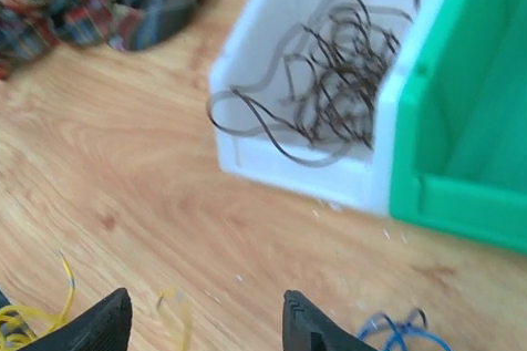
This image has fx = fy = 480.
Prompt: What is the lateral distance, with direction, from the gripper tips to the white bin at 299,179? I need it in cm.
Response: 4.9 to the right

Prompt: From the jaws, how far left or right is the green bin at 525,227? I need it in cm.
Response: 13.9 to the right

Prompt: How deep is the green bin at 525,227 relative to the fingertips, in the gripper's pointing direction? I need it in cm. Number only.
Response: 6.1

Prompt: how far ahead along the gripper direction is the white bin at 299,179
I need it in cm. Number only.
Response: 13.1

